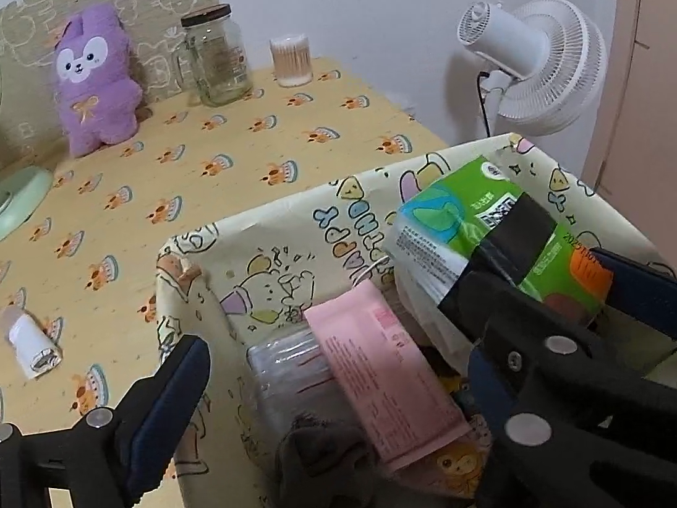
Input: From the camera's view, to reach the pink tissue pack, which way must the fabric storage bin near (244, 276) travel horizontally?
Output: right
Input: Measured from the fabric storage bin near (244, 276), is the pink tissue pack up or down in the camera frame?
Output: down
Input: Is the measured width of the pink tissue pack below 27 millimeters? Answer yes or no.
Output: No.
